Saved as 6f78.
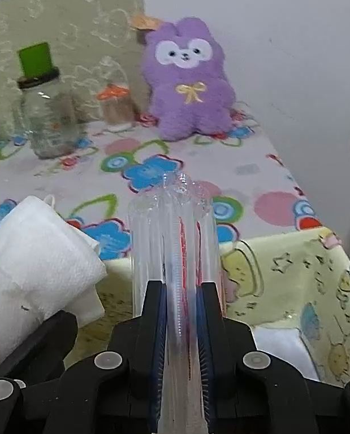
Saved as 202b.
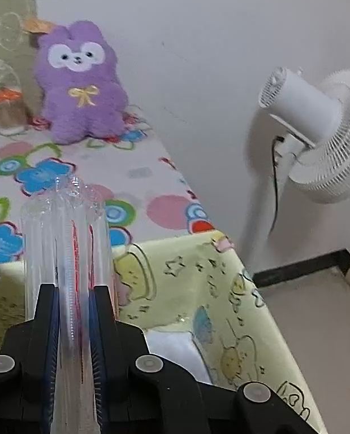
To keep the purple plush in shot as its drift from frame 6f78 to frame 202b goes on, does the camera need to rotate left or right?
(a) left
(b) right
(a) left
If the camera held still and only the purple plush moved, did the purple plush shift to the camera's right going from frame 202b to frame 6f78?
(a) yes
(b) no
(a) yes
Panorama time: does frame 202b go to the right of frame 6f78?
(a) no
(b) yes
(b) yes
